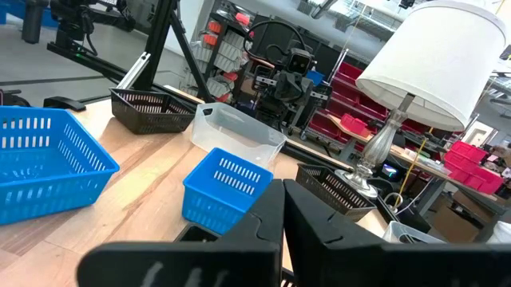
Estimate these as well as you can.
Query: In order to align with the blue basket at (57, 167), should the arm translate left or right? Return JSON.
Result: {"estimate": "left"}
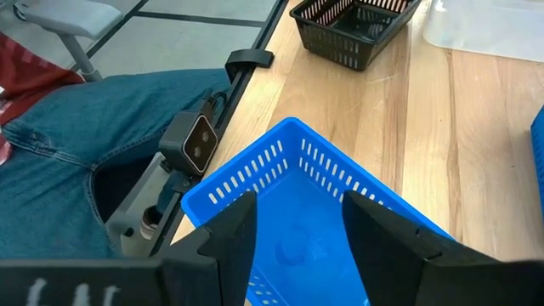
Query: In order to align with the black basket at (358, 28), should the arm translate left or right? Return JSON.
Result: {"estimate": "right"}
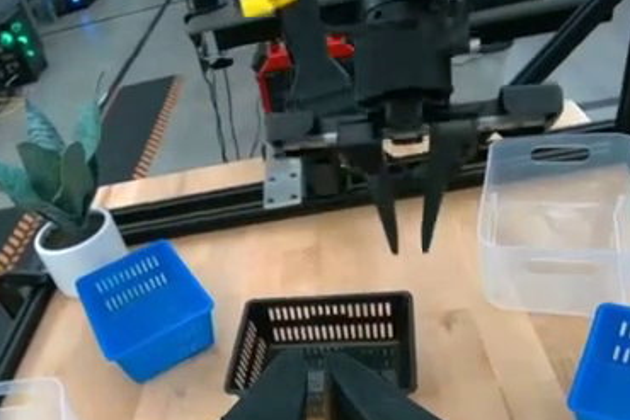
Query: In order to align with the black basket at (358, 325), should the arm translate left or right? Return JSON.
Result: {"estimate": "right"}
